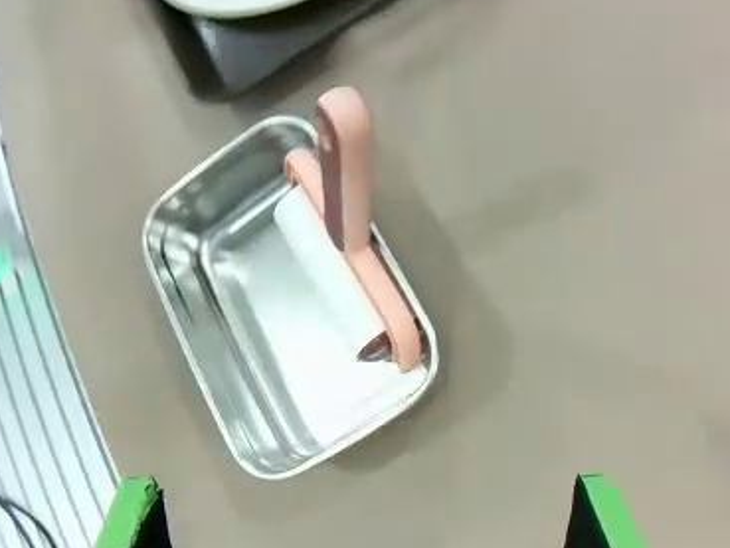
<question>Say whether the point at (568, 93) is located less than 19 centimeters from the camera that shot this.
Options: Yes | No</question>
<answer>No</answer>
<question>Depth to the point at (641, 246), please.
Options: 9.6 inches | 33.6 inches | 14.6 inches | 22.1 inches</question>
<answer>14.6 inches</answer>
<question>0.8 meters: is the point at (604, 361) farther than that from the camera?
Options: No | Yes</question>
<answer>No</answer>
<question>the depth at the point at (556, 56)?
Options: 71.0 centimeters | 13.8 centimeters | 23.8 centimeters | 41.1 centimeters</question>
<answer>41.1 centimeters</answer>
